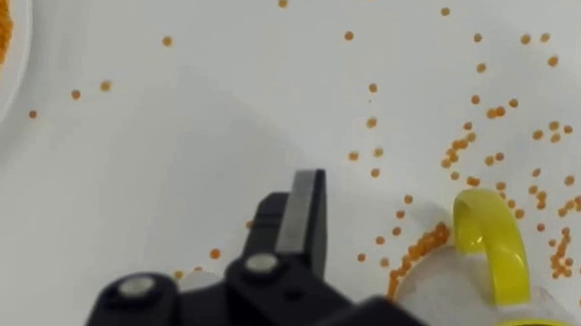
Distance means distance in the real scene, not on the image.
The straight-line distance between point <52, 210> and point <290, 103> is 123 millimeters.
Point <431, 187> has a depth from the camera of 340 millimeters.
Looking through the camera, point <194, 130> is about 335 millimeters away.
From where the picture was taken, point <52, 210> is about 342 millimeters away.
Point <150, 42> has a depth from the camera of 329 millimeters.
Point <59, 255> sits 345 millimeters from the camera.
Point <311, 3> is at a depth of 325 millimeters.
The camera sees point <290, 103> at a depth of 333 millimeters.
